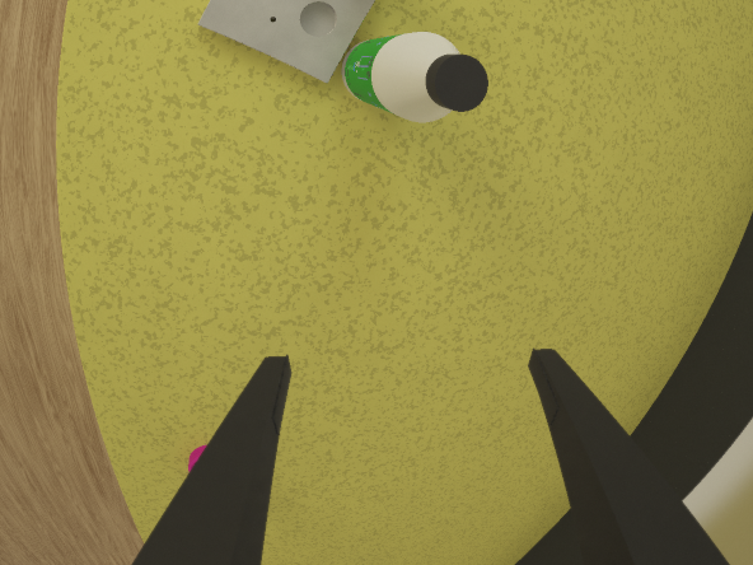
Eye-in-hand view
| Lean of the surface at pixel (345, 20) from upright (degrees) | 90° |
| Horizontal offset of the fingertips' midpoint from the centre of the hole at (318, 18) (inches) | 4.7 inches |
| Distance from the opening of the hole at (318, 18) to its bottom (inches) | 0.4 inches |
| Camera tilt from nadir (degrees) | 34° |
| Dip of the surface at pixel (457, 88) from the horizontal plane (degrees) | 0° |
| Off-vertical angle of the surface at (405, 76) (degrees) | 25° |
